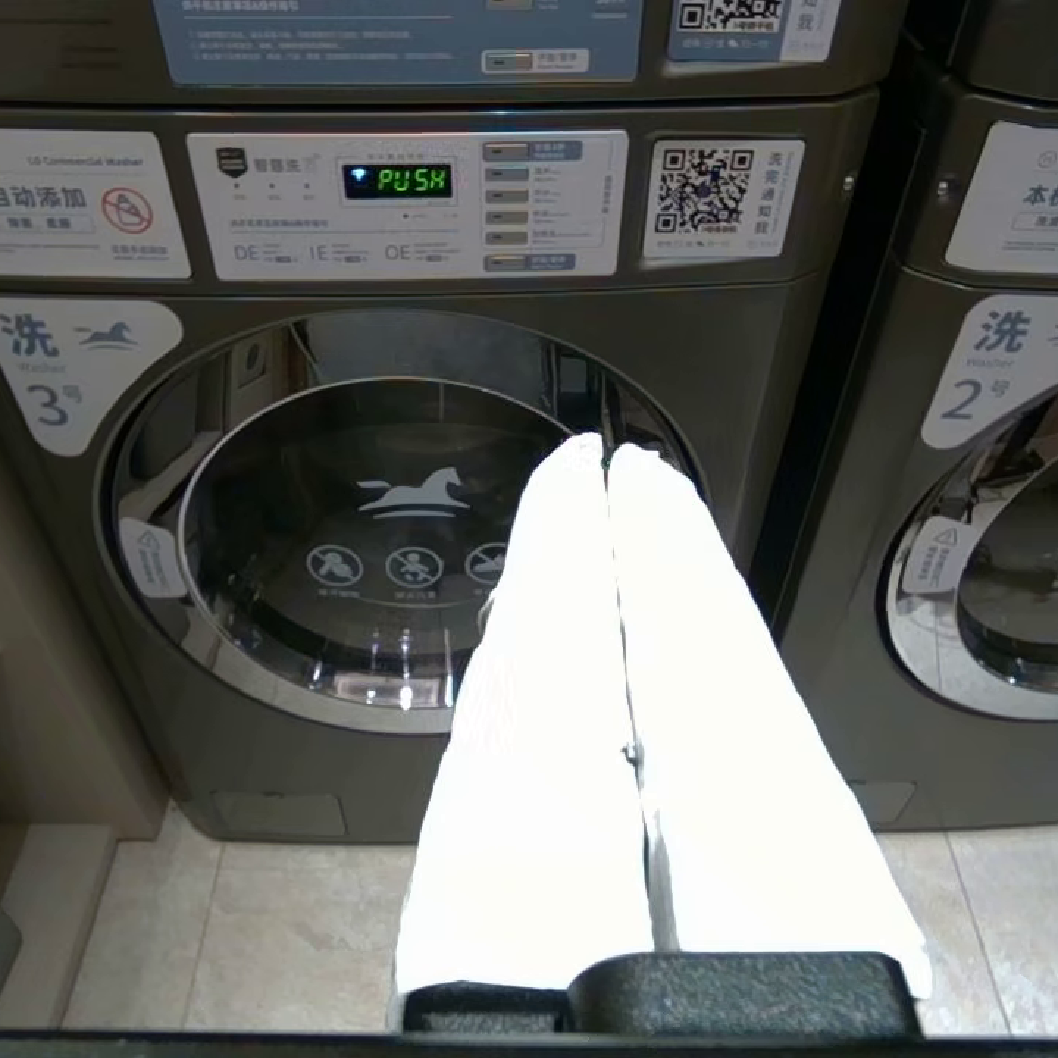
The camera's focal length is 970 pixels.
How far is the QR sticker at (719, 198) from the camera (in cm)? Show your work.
Physical size ≈ 9.9 cm
Edge pixels: (651, 198), (792, 198)
Size in pixels = 792 - 651 = 141 px
Distance from the camera = focal length * physical size / size in pixels = 970 * 9.9 / 141 = 68.1 cm
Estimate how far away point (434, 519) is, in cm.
89.0
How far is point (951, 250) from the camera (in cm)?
70.6
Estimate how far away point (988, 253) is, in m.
0.697
